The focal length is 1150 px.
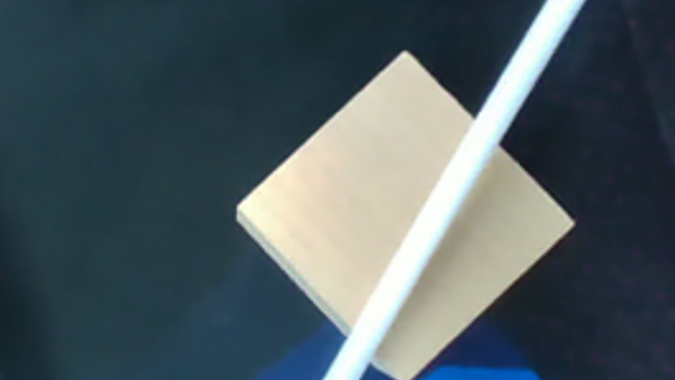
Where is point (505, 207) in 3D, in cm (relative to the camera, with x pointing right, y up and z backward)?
(4.1, -0.4, -29.0)

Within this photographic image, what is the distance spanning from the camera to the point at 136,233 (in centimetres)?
33.8

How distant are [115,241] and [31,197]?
0.028m

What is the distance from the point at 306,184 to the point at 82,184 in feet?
0.278

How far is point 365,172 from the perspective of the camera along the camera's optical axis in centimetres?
28.8

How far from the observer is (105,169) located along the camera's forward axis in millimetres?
338

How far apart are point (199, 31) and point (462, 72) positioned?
0.080 meters

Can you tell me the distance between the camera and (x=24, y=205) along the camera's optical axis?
0.335 meters

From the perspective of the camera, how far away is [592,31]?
357mm

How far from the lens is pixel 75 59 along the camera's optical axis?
341 mm

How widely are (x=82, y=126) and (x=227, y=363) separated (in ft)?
0.272

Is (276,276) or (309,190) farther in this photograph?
(276,276)

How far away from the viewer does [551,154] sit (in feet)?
1.155

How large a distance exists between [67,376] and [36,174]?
0.060 metres

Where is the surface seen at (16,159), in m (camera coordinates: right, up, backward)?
(-0.096, 0.009, -0.336)

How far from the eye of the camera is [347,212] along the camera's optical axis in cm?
28.7

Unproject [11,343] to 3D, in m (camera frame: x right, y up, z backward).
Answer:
(-0.095, -0.045, -0.330)

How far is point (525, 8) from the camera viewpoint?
0.355 m

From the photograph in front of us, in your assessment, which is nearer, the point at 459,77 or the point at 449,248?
the point at 449,248

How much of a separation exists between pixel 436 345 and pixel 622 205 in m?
0.093

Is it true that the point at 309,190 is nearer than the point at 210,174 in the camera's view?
Yes
